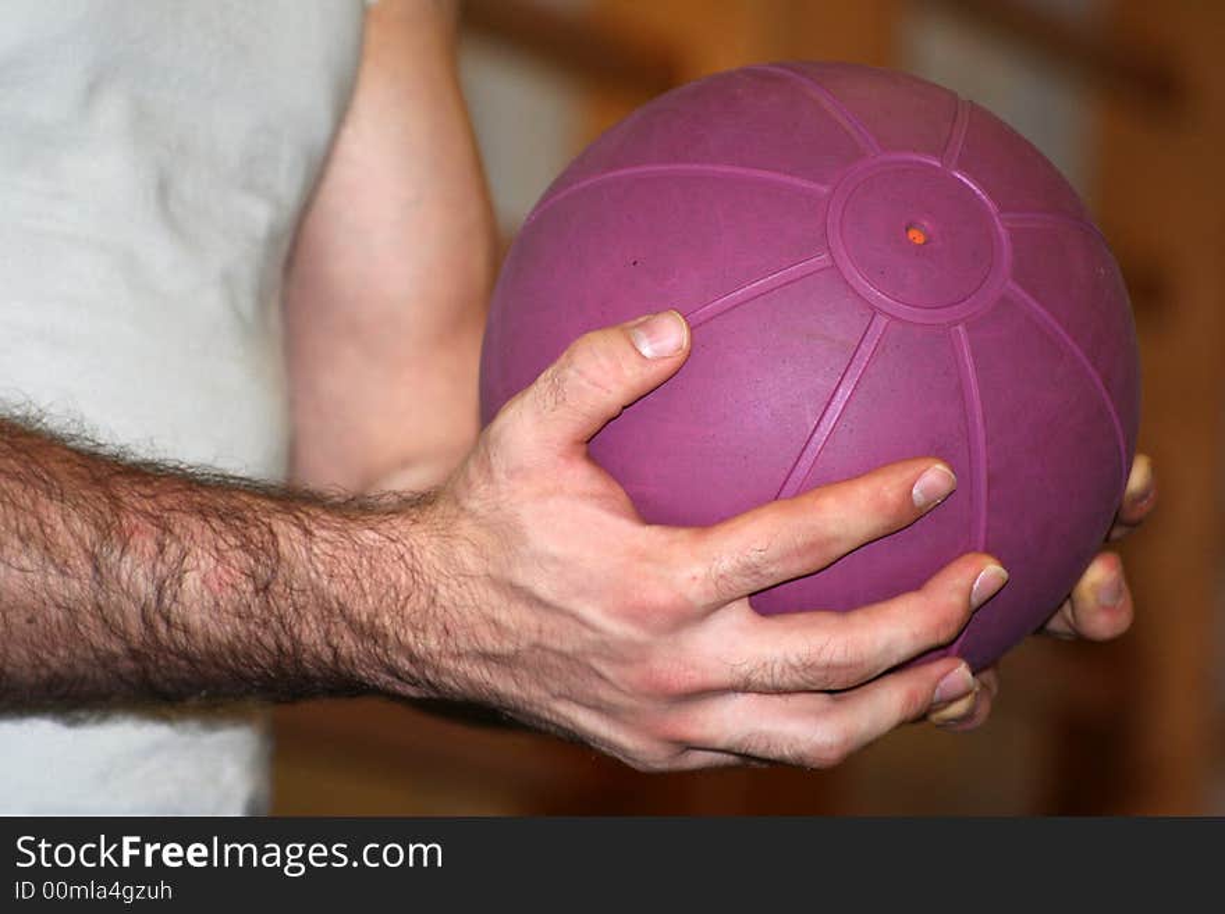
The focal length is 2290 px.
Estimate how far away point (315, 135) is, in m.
0.919
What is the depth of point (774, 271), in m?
0.740
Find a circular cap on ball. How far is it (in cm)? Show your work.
Pixel: (918, 239)
Opposite edges: (838, 185), (998, 294)
Size in the image = sqrt((998 - 838)**2 + (294 - 185)**2) = 194 px
Real size ~ 6.3 cm
Depth = focal length * real size / size in the image = 2290 * 6.3 / 194 = 74.4 cm
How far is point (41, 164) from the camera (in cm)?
82.5
